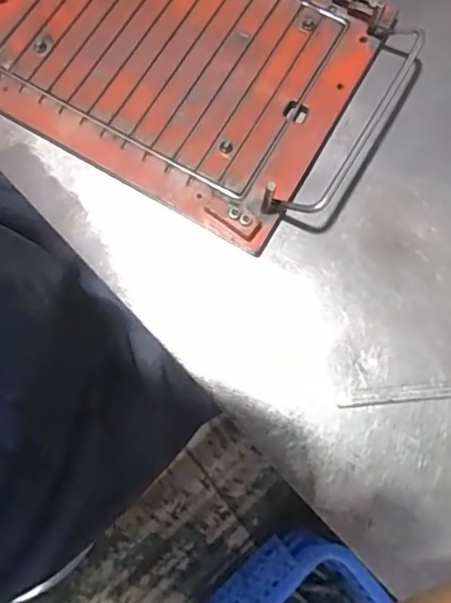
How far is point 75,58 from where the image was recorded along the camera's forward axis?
485mm

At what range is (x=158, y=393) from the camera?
1.937 feet

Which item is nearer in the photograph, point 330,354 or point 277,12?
point 330,354

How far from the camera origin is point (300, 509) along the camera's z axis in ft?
3.542

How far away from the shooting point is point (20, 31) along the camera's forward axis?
0.494m

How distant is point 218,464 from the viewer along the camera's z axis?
1.116 meters

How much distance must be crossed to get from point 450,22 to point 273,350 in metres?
0.317

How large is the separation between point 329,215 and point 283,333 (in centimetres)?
9.6

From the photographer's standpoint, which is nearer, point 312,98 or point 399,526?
point 399,526

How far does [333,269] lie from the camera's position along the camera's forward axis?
465 mm

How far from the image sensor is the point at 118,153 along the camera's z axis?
0.471 metres

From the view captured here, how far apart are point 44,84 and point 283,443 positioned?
1.091 feet

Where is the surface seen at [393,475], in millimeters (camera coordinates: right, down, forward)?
(109, 109, 434)

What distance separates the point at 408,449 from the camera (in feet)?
1.439

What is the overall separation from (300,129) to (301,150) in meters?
0.018

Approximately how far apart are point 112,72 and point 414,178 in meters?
0.257

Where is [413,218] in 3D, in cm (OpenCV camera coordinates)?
(14.2, -6.6, 47.3)

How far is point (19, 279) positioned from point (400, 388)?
0.262 metres

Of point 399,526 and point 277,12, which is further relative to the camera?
point 277,12

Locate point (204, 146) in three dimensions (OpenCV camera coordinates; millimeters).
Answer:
(-17, -122, 471)

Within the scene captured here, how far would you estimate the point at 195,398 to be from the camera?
1.962 ft
